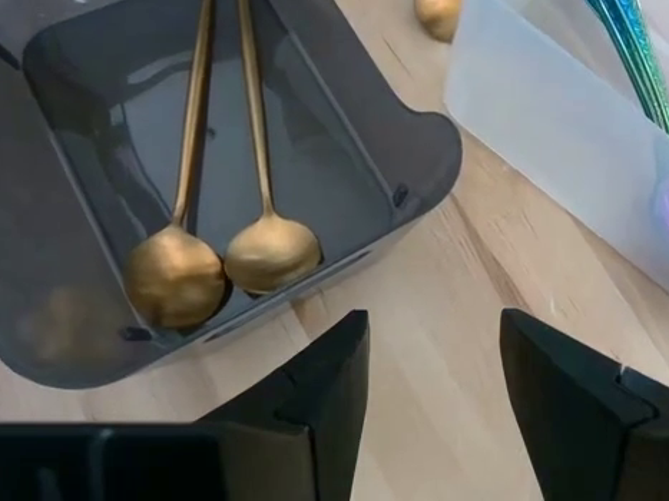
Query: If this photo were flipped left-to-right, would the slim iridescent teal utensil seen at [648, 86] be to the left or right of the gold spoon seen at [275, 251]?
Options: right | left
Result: left
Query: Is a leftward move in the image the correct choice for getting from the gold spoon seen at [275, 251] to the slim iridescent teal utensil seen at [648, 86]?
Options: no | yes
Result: no
